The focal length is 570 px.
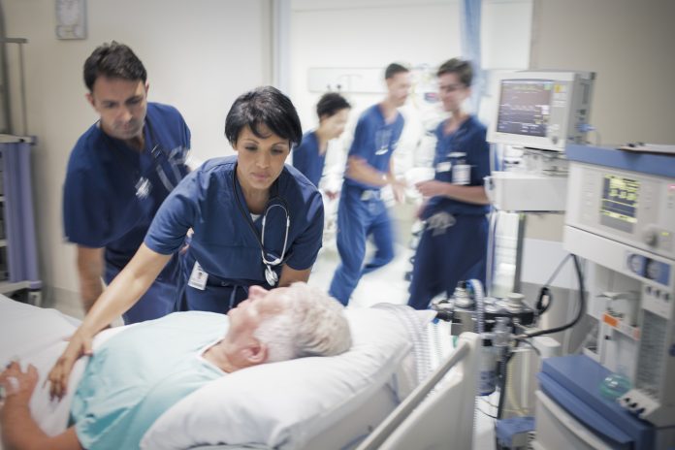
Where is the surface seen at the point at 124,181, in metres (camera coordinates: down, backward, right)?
(-0.13, -1.74, -0.65)

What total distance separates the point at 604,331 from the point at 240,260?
3.41 feet

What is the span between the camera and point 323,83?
2.75 meters

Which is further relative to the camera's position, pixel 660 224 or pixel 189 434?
pixel 660 224

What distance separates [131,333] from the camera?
1.39 meters

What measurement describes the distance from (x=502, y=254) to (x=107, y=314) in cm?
185

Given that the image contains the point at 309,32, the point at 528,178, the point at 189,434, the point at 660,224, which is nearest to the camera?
the point at 189,434

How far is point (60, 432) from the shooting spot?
4.22 ft

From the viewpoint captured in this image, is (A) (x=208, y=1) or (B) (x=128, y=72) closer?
(B) (x=128, y=72)

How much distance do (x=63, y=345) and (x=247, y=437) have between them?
702mm

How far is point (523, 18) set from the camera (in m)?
2.42

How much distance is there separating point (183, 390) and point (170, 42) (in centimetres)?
128

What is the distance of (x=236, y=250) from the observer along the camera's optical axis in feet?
5.34

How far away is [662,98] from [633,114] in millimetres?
106

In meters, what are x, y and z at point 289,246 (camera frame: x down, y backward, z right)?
(0.06, -1.63, -0.14)

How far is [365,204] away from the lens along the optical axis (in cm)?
286

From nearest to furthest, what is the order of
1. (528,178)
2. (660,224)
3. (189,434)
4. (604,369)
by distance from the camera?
(189,434) → (660,224) → (604,369) → (528,178)

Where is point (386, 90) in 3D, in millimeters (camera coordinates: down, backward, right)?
(-642, -2734, 234)

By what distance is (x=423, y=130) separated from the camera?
9.09 feet

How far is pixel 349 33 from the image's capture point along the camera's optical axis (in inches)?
107

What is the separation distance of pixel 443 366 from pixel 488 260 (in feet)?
4.61

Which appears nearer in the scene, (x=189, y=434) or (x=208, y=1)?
(x=189, y=434)

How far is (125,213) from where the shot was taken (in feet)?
5.89
